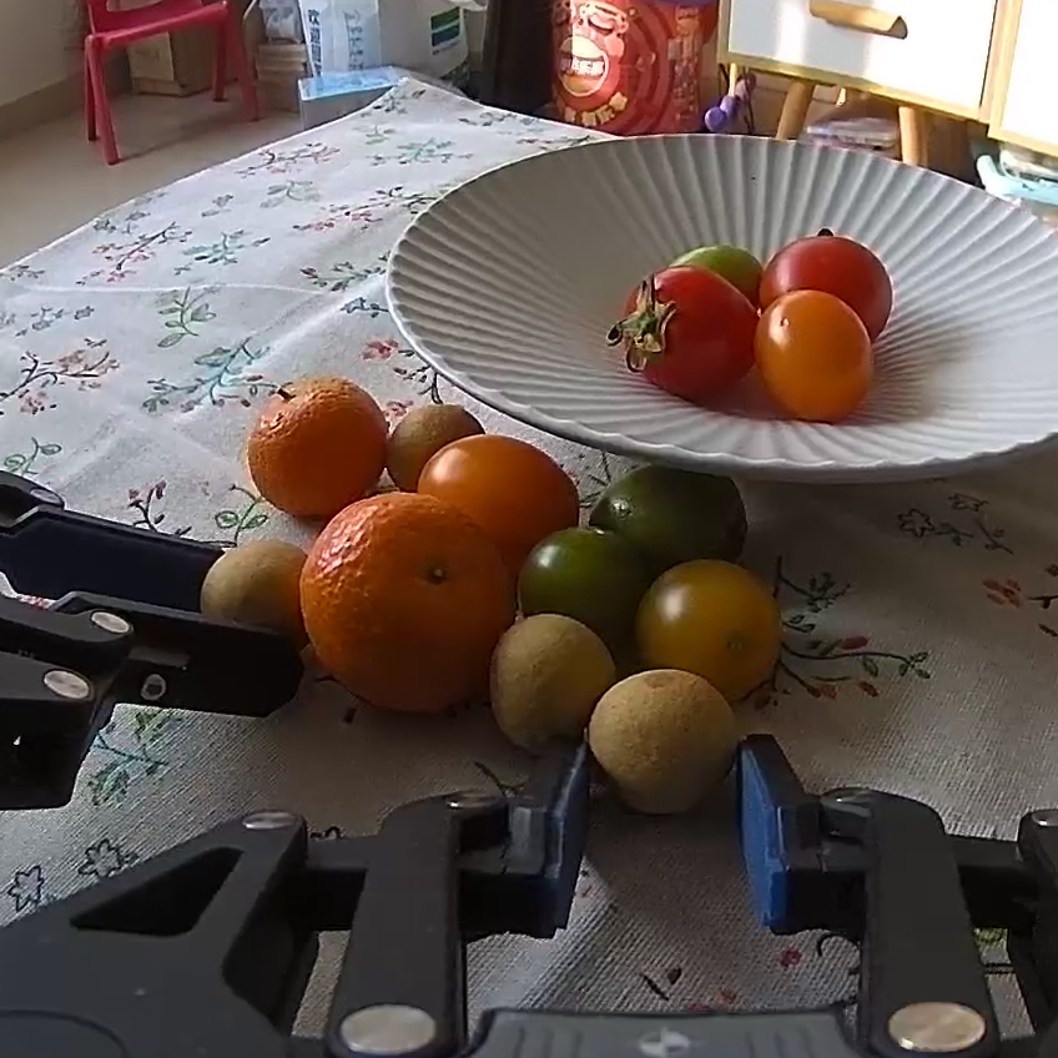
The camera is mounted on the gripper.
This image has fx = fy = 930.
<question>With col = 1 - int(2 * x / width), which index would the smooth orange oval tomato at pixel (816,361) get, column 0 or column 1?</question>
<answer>column 0</answer>
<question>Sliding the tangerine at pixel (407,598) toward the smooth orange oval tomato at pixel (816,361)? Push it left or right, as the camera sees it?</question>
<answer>right</answer>
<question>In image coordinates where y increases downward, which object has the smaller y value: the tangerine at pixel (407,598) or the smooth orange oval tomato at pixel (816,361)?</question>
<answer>the smooth orange oval tomato</answer>
